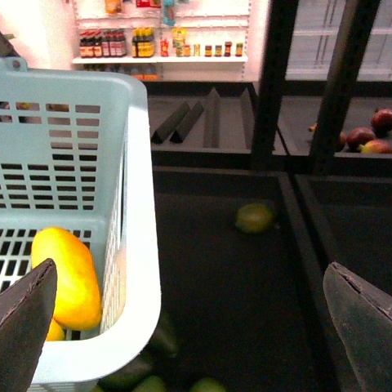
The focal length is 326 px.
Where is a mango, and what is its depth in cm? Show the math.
Pixel: (67, 278)
Edges: (55, 227), (76, 330)
Size in the image = sqrt((76 - 55)^2 + (330 - 227)^2) = 105 px
Physical size: about 10.2 cm
Depth = focal length * physical size / size in the image = 326 * 10.2 / 105 = 31.7 cm
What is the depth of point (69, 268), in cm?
30.5
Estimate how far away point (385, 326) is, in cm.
7.5
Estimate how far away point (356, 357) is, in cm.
8.5
